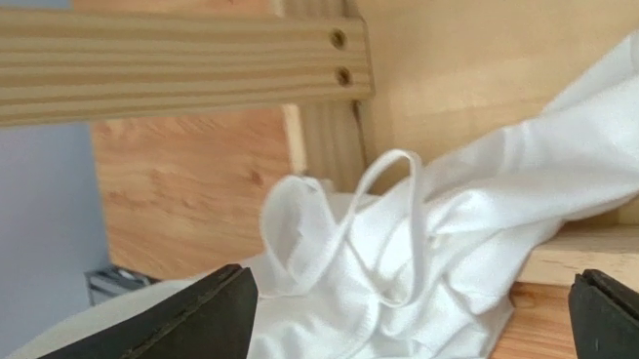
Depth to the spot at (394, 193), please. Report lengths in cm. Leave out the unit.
29.9

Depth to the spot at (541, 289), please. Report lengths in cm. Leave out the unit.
31.9

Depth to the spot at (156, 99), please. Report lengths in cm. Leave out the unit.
30.6

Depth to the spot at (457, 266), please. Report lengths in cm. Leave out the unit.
28.0

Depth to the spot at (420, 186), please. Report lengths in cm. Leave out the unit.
29.2

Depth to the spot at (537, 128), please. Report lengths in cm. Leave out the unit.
28.7

